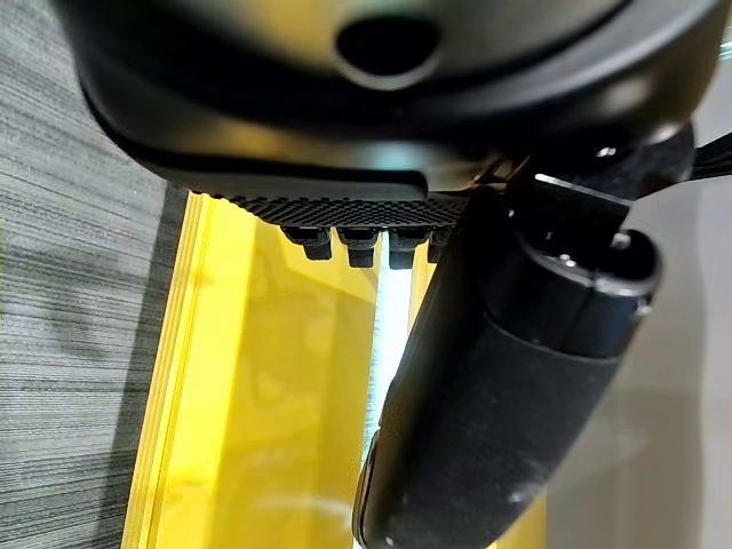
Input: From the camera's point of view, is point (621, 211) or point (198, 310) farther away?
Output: Point (198, 310)
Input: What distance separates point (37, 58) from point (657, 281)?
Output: 78.0 cm
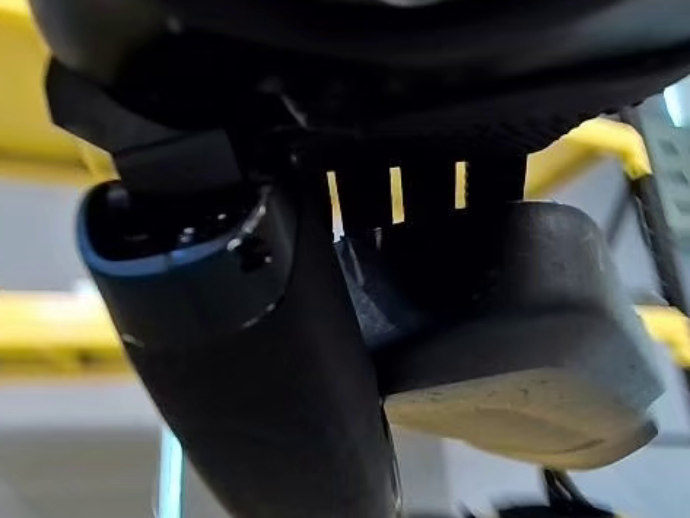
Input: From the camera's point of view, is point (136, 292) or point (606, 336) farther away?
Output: Point (606, 336)
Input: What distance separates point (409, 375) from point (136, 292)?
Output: 4.9 cm
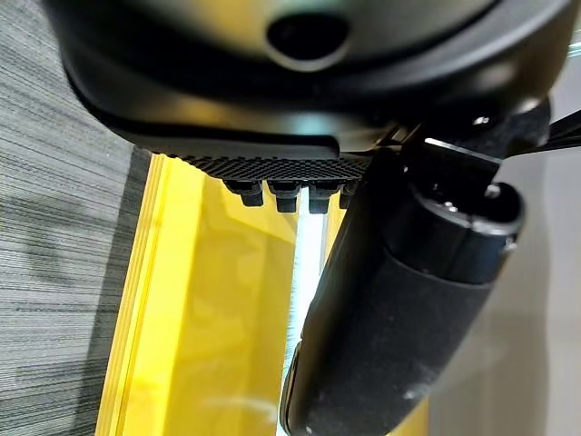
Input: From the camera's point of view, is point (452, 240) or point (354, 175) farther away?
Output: Point (354, 175)
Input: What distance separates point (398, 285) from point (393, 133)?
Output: 3.7 cm
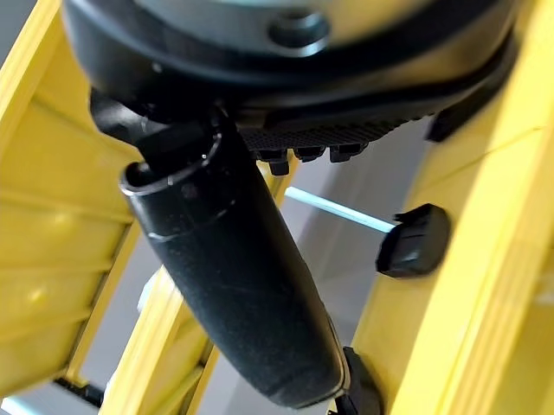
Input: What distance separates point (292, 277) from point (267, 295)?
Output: 0.8 cm
